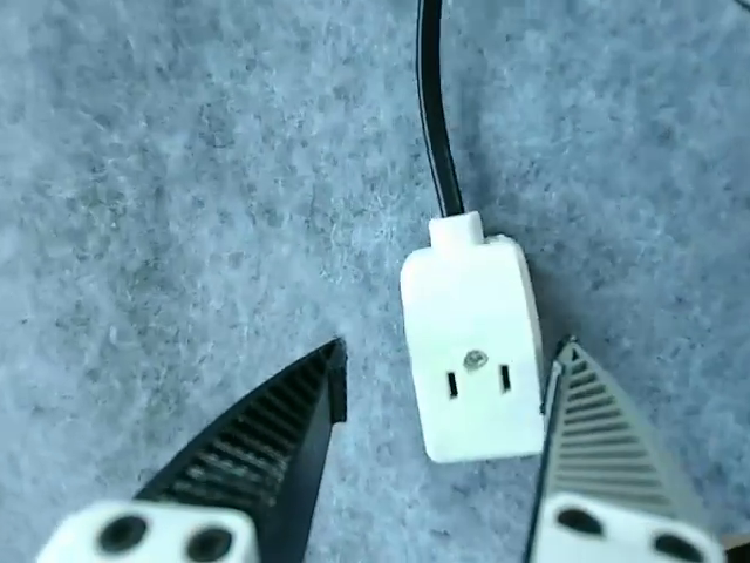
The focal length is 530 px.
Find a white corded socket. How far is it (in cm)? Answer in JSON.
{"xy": [466, 293], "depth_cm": 11.8}
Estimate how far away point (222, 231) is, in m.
0.148
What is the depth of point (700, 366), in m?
0.130
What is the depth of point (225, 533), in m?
0.074
